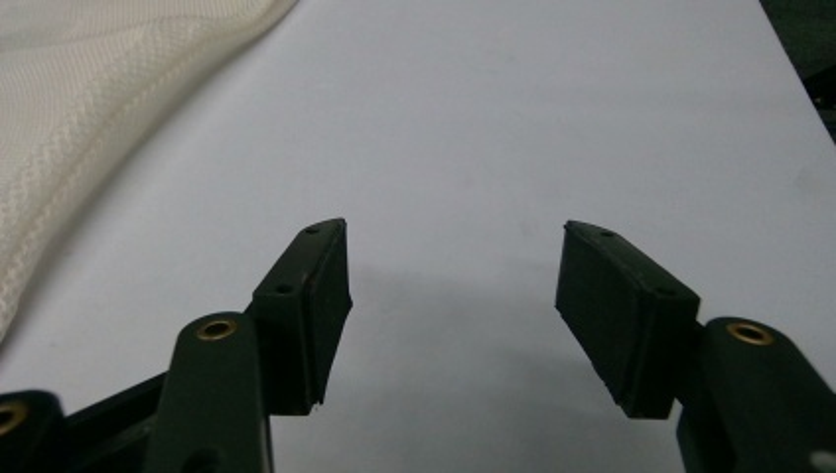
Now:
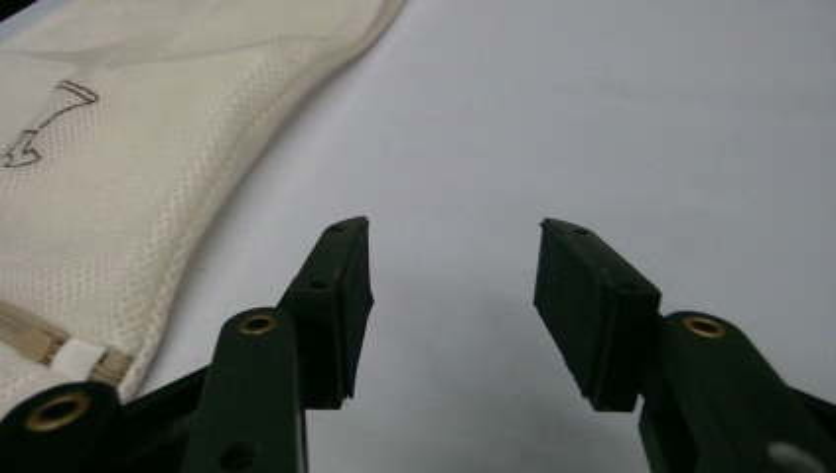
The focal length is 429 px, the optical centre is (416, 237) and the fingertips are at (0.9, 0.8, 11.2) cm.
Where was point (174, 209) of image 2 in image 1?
[26, 187]
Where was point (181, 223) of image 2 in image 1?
[37, 201]
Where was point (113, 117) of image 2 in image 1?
out of view
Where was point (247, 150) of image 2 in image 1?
[124, 128]
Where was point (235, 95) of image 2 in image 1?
[107, 70]
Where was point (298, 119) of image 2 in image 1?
[187, 100]
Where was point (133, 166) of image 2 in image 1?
out of view
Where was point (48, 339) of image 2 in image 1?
out of view
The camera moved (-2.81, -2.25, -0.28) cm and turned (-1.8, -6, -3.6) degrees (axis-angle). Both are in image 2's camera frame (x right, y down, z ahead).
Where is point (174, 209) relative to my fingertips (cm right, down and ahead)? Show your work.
In image 1: (26, 187)
Lens distortion: small
Corrected for the turn = (26, 187) rotated by (1.8, 6, 3.6) degrees = (103, 157)
Disparity in x = 103 - 174 = -71 px
Pixels from centre = 103 - 416 = -313 px
Depth = (focal length · move right - pixels from centre · move ahead) / disparity = (429 · (-2.81) - (-313) · (-0.28)) / (-71) = (-1205.49 - 87.64) / (-71) = -1293.13 / (-71) = 18.2 cm
Right of the camera = (x - centre x) · depth / focal length = (174 - 416) · 18.2 / 429 = -10.3 cm
Down from the camera = (y - centre y) · depth / focal length = (209 - 237) · 18.2 / 429 = -1.2 cm
Offset = (right, down, depth) - fingertips = (-10.3, -1.2, 18.2) - (0.9, 0.8, 11.2) = (-11.2, -2.0, 7.0) cm
Between the fingers? no
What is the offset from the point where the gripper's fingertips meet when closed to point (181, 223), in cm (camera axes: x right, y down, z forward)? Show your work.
In image 1: (37, 201)
Lens distortion: small
Corrected for the turn = (37, 201) rotated by (1.8, 6, 3.6) degrees = (112, 170)
Disparity in x = 112 - 181 = -69 px
Pixels from centre = 112 - 416 = -304 px
Depth = (focal length · move right - pixels from centre · move ahead) / disparity = (429 · (-2.81) - (-304) · (-0.28)) / (-69) = (-1205.49 - 85.12) / (-69) = -1290.61 / (-69) = 18.7 cm
Right of the camera = (x - centre x) · depth / focal length = (181 - 416) · 18.7 / 429 = -10.2 cm
Down from the camera = (y - centre y) · depth / focal length = (223 - 237) · 18.7 / 429 = -0.6 cm
Offset = (right, down, depth) - fingertips = (-10.2, -0.6, 18.7) - (0.9, 0.8, 11.2) = (-11.1, -1.4, 7.5) cm
Between the fingers? no
